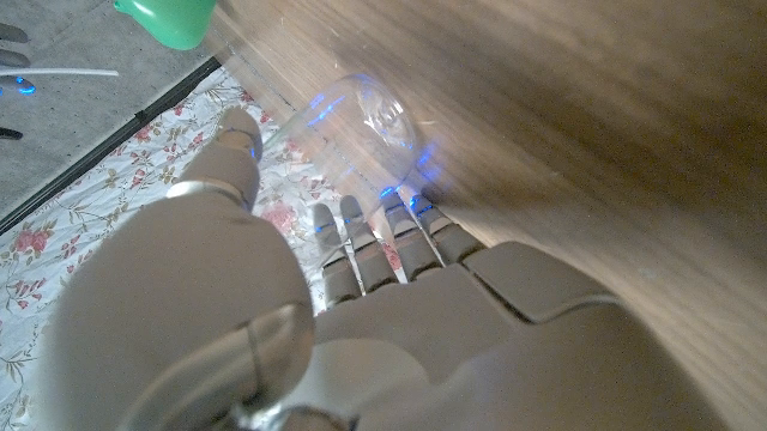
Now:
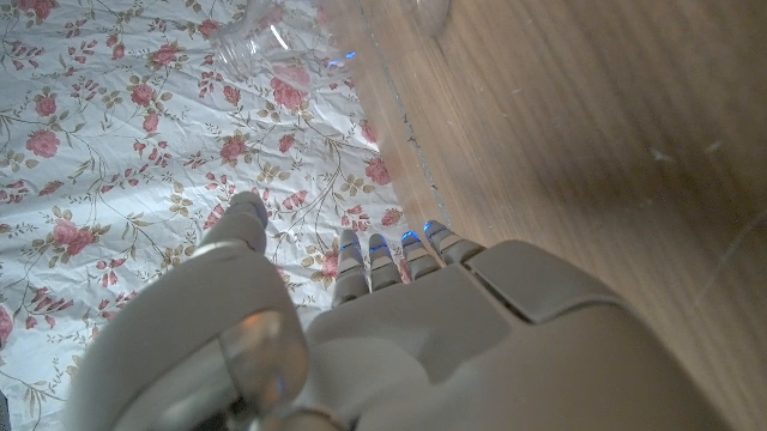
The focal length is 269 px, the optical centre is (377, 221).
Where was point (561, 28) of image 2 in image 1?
[615, 185]
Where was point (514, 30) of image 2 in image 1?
[531, 177]
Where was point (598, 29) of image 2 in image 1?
[696, 196]
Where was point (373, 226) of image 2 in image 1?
hidden
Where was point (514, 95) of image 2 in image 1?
[555, 232]
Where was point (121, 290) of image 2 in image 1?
out of view
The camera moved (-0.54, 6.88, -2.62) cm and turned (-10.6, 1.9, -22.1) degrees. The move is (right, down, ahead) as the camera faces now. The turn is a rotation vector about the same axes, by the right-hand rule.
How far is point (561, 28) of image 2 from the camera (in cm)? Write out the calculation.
In image 1: (615, 185)
Lens distortion: small, but non-square pixels can throw off triangulation
Depth ≈ 10.0 cm
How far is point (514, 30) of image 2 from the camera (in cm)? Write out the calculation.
In image 1: (531, 177)
Lens distortion: small, but non-square pixels can throw off triangulation
Depth ≈ 12.1 cm
